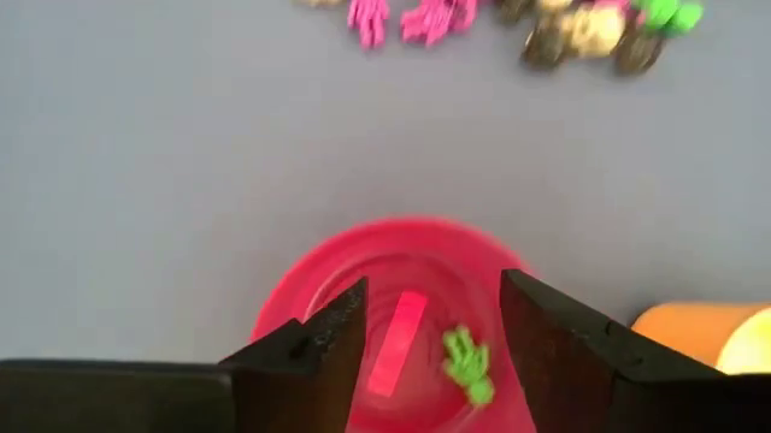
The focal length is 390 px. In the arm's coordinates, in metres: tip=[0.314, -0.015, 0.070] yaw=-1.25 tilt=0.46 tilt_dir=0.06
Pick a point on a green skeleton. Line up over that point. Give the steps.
Green skeleton: pixel (468, 365)
Where the gripper would land: (393, 276)
Error right in the image ≈ 0.032 m
Error up in the image ≈ -0.039 m
Image right, in the arm's axes = (cos(yaw), sin(yaw)) = (cos(-1.25), sin(-1.25)) = (0.315, -0.949)
Image up, in the arm's axes = (-sin(yaw), cos(yaw)) = (0.949, 0.315)
Move = error right * image right + error up * image up = 0.032 * (0.315, -0.949) + (-0.039) * (0.949, 0.315) = (-0.027, -0.043) m
Goal = tip + move = (0.314, -0.015) + (-0.027, -0.043) = (0.287, -0.058) m
Distance to move = sqrt((-0.027)^2 + (-0.043)^2) = 0.051 m
Lined up already (within 0.02 m)? 0.051 >= 0.02, so no
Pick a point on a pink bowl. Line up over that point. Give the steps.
Pink bowl: pixel (398, 259)
Where the gripper would land: (393, 276)
Error right in the image ≈ 0.002 m
Error up in the image ≈ 0.008 m
Image right, in the arm's axes = (cos(yaw), sin(yaw)) = (cos(-1.25), sin(-1.25)) = (0.315, -0.949)
Image up, in the arm's axes = (-sin(yaw), cos(yaw)) = (0.949, 0.315)
Move = error right * image right + error up * image up = 0.002 * (0.315, -0.949) + 0.008 * (0.949, 0.315) = (0.008, 0.001) m
Goal = tip + move = (0.314, -0.015) + (0.008, 0.001) = (0.322, -0.014) m
Distance to move = sqrt(0.008^2 + 0.001^2) = 0.008 m
Lined up already (within 0.02 m)? 0.008 < 0.02, so yes
